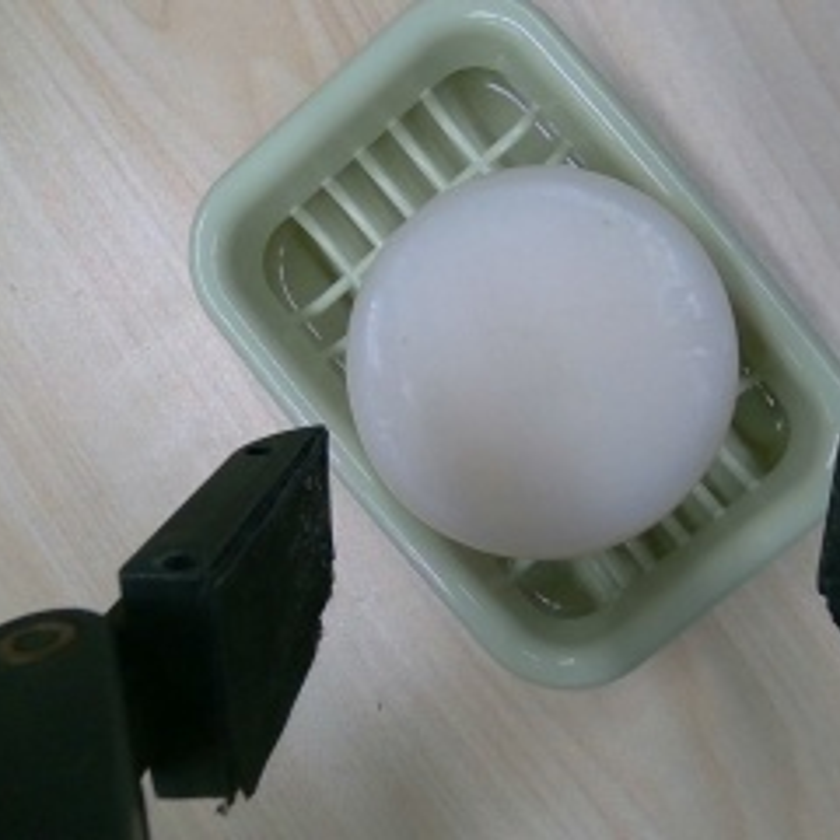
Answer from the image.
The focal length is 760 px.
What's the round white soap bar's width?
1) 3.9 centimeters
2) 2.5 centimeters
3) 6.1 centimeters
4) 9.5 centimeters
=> 3)
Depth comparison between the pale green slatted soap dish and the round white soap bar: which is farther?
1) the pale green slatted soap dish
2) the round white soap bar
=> 1)
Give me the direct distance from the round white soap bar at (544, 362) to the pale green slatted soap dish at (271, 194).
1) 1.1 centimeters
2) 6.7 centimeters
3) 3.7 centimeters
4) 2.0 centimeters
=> 2)
